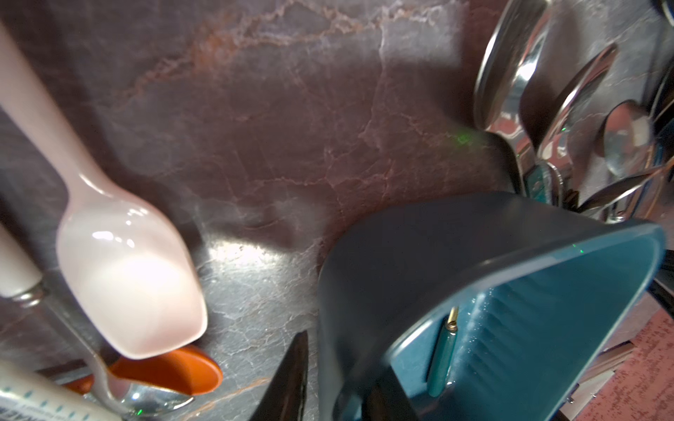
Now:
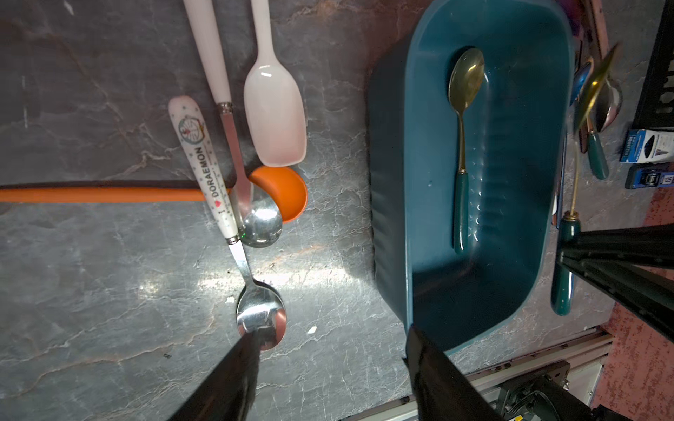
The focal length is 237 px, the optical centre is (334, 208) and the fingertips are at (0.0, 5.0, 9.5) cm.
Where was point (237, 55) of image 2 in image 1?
[33, 185]
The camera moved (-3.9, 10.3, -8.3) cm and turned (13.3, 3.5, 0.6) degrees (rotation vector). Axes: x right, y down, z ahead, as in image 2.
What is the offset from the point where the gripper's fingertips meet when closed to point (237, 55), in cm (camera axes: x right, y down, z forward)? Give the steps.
Same point in image 1: (33, 185)
Lens distortion: small
Without the rotation = (33, 185) rotated by (-13.3, -3.5, -0.6) degrees = (-10, 244)
Shift in x = -10 − 237 = -247 px
Pixels from centre = -10 − 334 = -344 px
Depth = (focal length × move right − pixels from centre × move ahead) / shift = (237 × (-3.9) − (-344) × (-8.3)) / (-247) = (-924.3 − 2855.2) / (-247) = -3779.5 / (-247) = 15.3 cm
Right of the camera ≈ -6.2 cm
Down from the camera ≈ -9.3 cm
Offset = (right, down, depth) − fingertips = (-6.2, -9.3, 15.3) − (0.0, 5.0, 9.5) = (-6.2, -14.3, 5.8) cm
Between the fingers? no
